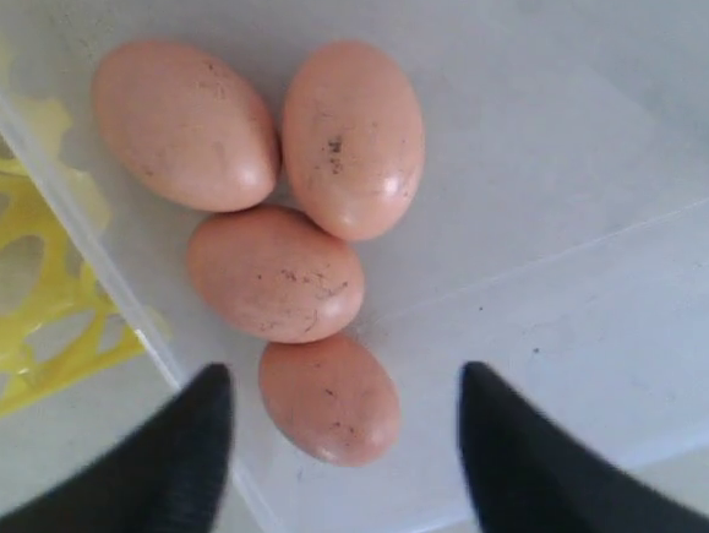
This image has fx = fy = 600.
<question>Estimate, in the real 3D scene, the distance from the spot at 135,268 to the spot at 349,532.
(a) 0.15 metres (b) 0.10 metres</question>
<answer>a</answer>
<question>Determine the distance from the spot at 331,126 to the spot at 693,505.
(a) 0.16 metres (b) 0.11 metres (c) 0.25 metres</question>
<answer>c</answer>
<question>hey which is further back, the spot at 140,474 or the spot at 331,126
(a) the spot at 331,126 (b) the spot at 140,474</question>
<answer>a</answer>
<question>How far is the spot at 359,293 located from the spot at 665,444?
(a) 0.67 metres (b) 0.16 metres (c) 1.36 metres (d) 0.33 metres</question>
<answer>b</answer>
